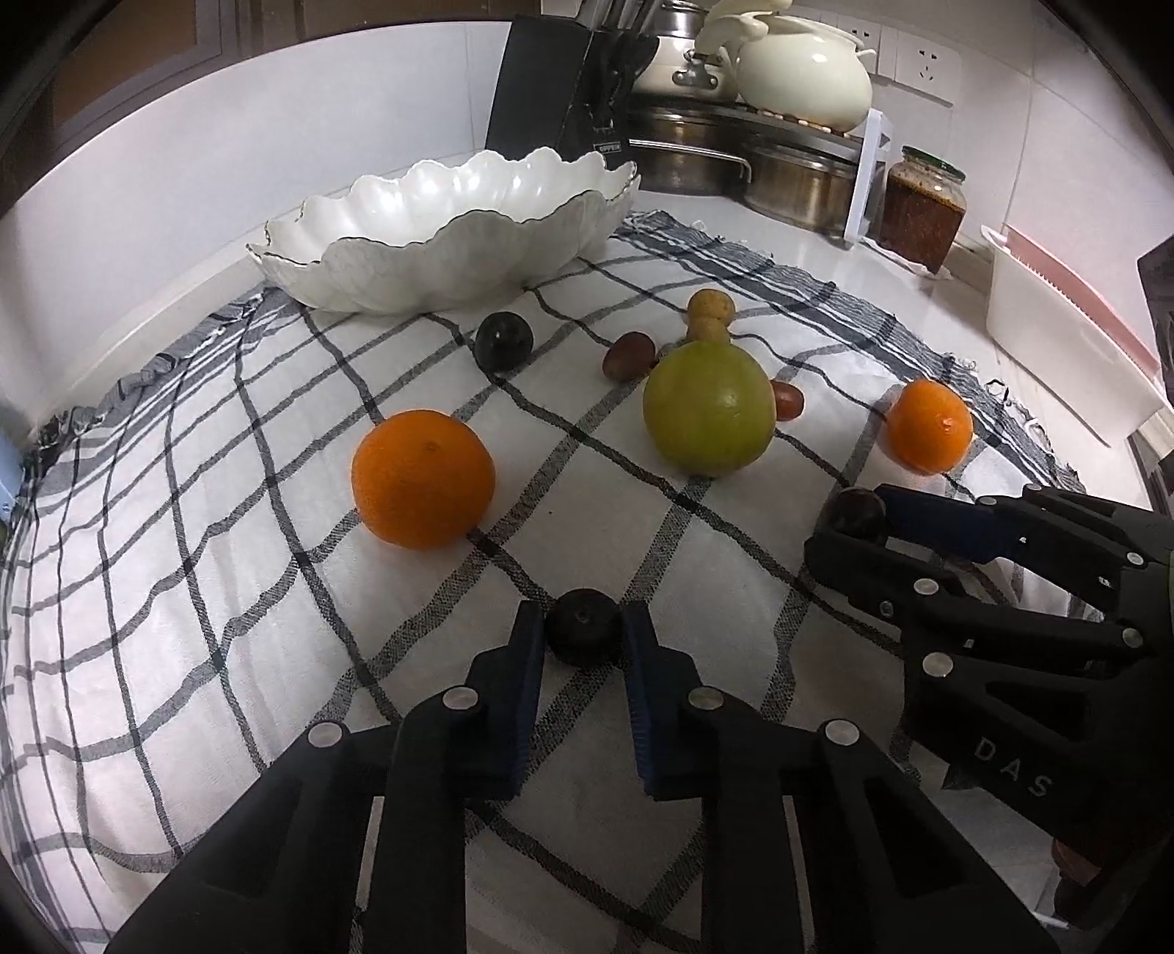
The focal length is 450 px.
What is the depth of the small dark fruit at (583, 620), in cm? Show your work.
Real span: about 2.2 cm
Opposite edges: (583, 588), (583, 668)
Span in pixels = 668 - 588 = 80 px
Depth = focal length * real span / span in pixels = 450 * 2.2 / 80 = 12.4 cm
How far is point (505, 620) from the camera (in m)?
0.129
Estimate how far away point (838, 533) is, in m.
0.121
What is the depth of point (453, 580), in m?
0.138
